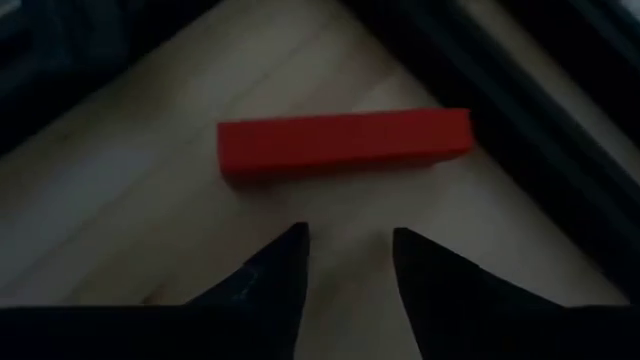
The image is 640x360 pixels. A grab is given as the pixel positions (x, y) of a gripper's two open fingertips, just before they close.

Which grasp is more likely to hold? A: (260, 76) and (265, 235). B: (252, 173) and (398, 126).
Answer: A

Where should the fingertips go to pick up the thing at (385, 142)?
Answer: [[338, 94], [351, 203]]

